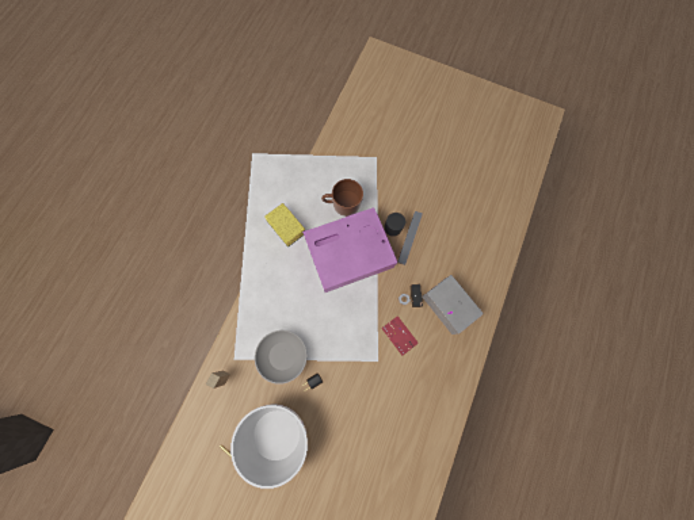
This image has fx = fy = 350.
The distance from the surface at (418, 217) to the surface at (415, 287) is 19.8 cm.
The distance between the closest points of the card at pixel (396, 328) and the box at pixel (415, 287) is 4.2 cm.
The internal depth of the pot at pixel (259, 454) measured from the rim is 9.2 cm.
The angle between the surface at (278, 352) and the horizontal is 1 degree.
